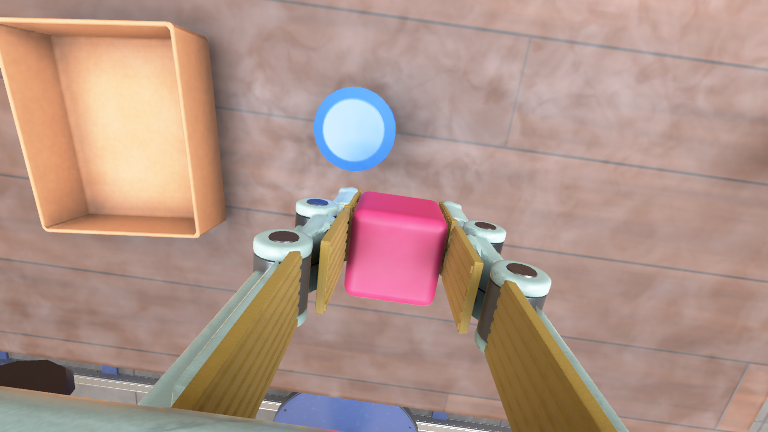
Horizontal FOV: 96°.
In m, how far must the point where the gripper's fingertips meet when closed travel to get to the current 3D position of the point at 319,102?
0.193

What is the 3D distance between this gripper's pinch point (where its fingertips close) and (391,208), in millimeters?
22

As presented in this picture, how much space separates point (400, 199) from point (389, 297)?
0.057 meters

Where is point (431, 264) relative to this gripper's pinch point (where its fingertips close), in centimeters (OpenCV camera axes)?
(1.7, 1.6, -2.3)

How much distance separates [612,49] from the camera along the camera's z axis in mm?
313

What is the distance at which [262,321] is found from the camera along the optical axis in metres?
0.085

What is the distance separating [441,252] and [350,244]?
0.154 feet

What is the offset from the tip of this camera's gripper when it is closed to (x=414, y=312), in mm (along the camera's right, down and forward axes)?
(27, 101, 197)

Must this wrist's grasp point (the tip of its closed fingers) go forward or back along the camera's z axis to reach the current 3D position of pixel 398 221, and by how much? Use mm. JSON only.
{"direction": "back", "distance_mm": 28}

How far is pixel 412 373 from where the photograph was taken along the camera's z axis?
0.420 meters

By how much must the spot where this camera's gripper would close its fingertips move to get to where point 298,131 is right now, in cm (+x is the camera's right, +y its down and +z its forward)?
(-9.2, -9.3, 14.4)

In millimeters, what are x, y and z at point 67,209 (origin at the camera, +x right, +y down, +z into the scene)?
(-314, -6, 344)

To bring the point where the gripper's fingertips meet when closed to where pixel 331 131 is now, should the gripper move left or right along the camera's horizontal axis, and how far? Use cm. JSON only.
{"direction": "left", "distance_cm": 4.5}

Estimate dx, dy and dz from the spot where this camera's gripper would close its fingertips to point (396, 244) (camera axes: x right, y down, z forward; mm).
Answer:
(-1, 5, -25)

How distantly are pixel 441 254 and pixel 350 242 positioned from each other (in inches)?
1.85

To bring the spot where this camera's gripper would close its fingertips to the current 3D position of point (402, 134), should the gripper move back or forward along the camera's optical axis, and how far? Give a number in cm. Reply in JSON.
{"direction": "forward", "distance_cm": 14.1}

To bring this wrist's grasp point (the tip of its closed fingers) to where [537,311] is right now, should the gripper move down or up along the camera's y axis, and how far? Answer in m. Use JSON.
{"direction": "down", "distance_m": 0.019}

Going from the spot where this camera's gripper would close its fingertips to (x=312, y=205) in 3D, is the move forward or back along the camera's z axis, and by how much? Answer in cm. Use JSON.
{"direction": "back", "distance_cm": 3.1}

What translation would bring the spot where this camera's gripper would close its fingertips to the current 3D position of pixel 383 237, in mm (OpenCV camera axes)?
(-8, 2, -26)

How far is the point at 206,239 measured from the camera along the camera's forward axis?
1.246ft
